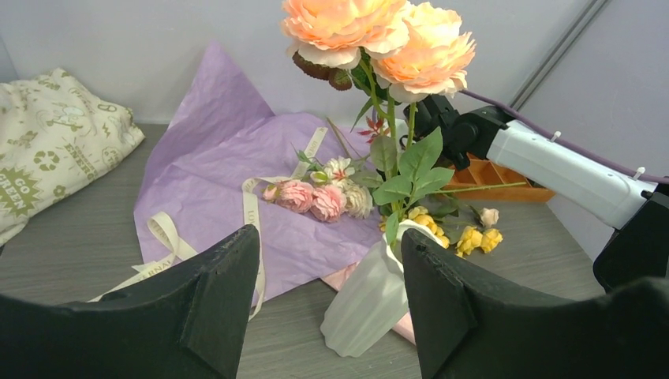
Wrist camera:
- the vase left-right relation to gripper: Right.
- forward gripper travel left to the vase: 6.5 cm.
